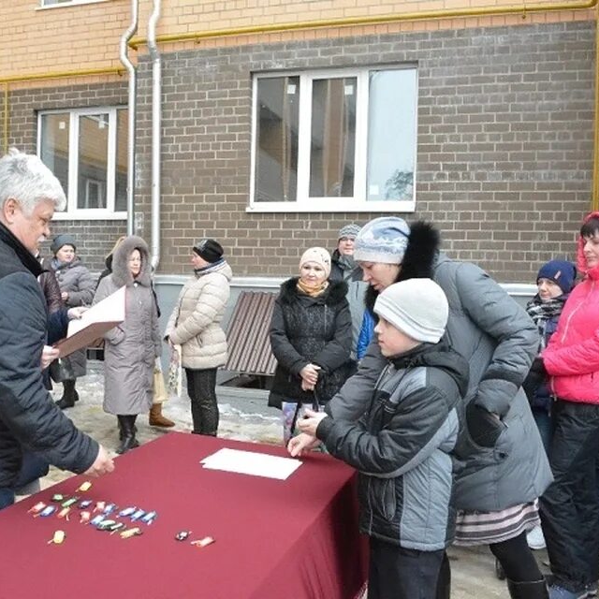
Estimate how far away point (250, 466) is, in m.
2.564
